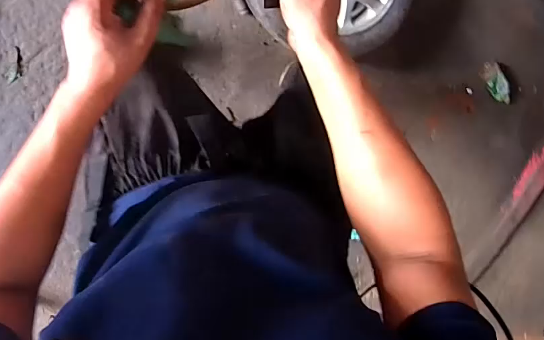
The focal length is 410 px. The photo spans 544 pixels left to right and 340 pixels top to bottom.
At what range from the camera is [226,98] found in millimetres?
1398

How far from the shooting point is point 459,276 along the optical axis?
361 millimetres

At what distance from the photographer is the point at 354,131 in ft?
1.372

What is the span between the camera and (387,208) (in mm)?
404

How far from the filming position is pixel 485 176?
1807 millimetres

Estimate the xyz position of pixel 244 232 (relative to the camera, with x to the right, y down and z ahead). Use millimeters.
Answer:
(-24, 55, 359)

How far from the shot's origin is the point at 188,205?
1.323 feet

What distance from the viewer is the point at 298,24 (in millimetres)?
427

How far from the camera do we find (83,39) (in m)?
0.359

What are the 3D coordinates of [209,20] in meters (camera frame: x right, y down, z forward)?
(-0.191, -0.488, 1.272)

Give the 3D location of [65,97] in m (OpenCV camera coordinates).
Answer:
(-0.205, -0.074, 0.372)

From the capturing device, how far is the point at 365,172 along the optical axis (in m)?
0.416
